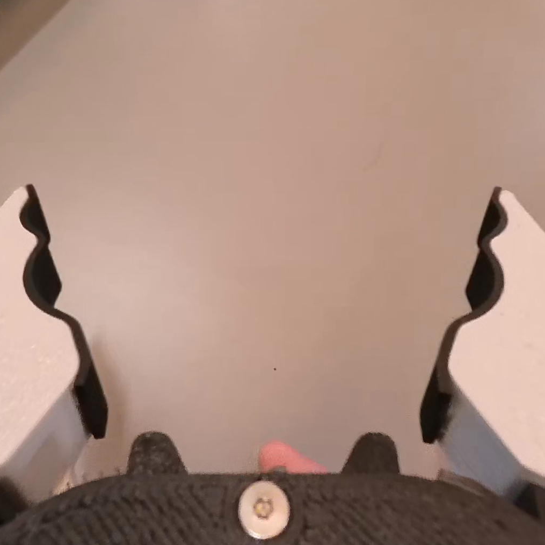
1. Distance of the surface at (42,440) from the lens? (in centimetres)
6.6
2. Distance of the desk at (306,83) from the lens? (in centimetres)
28.3
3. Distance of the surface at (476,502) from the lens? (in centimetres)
5.6
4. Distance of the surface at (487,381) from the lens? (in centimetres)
7.2
